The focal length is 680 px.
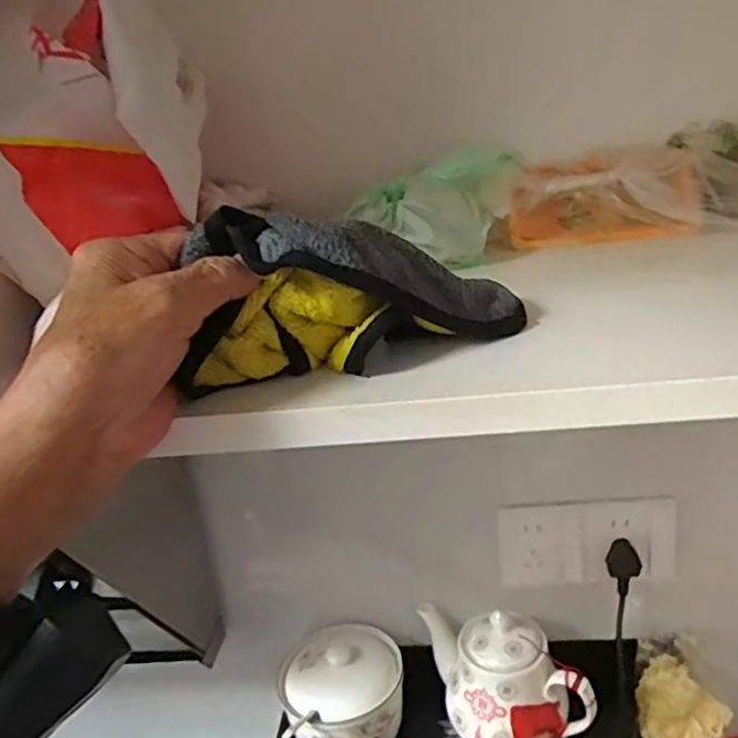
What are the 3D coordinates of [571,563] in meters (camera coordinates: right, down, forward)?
(0.200, 0.192, 0.676)

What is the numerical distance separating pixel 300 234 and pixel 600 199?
321 mm

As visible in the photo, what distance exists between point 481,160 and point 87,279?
0.321 metres

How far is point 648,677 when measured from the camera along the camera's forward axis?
2.194 feet

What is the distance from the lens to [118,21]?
351 millimetres

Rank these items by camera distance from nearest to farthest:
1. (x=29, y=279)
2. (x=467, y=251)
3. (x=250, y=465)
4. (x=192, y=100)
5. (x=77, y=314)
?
1. (x=77, y=314)
2. (x=29, y=279)
3. (x=192, y=100)
4. (x=467, y=251)
5. (x=250, y=465)

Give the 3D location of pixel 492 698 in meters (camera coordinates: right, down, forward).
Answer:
(0.111, 0.296, 0.619)

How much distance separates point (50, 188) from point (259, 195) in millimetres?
191

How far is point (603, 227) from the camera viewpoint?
1.710 ft

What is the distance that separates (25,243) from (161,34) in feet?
0.494

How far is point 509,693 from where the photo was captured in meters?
0.617

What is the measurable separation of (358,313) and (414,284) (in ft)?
0.095

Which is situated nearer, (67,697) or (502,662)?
(67,697)

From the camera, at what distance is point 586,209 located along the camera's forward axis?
53.0cm

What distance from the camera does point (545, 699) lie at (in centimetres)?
62.4

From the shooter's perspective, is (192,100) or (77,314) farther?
(192,100)

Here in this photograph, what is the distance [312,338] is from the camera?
30.9cm

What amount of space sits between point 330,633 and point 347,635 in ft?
0.067

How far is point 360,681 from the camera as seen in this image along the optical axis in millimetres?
654

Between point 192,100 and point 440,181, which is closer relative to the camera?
point 192,100

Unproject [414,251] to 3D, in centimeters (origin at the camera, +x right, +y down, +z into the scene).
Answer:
(2.2, -5.8, 33.2)

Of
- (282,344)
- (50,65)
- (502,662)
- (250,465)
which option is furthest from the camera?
(250,465)

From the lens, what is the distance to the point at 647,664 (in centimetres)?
68.5
